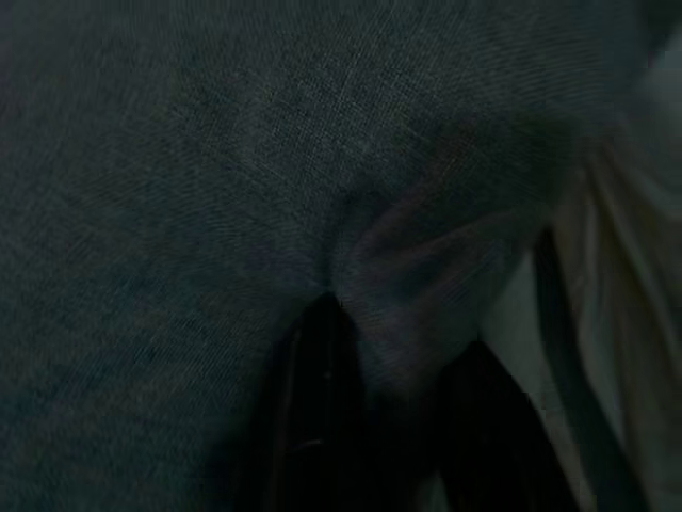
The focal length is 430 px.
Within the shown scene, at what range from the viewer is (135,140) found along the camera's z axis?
0.086m

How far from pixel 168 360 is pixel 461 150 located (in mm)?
70

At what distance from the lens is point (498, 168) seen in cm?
8.1

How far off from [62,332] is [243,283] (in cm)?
3.6

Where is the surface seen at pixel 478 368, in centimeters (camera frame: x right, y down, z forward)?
(2.4, 2.0, 7.5)

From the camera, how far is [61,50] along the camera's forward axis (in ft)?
0.290

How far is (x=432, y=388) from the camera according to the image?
7.9 cm

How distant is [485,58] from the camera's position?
8.1 cm

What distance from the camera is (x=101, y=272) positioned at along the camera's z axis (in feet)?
0.281

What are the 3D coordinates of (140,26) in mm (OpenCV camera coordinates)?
(-41, -46, 88)

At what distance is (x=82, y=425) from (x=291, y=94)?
0.075 m

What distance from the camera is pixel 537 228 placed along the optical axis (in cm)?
8.1

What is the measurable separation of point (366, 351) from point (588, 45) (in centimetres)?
7.2

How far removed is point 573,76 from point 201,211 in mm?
77

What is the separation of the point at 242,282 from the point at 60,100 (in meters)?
0.052

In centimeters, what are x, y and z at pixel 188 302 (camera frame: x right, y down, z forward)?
(-3.2, 1.1, 8.9)

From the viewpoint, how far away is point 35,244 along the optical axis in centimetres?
8.3

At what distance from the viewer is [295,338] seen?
0.082m
